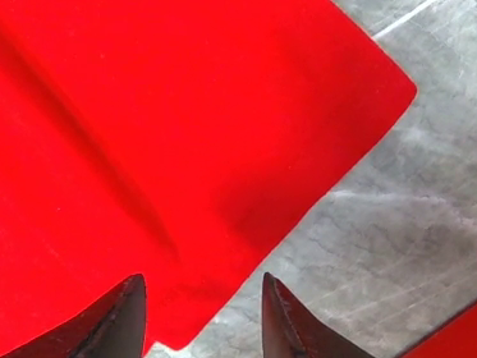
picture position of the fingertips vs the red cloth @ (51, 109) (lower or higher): lower
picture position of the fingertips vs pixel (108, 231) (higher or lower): lower
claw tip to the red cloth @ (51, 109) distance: 3 inches
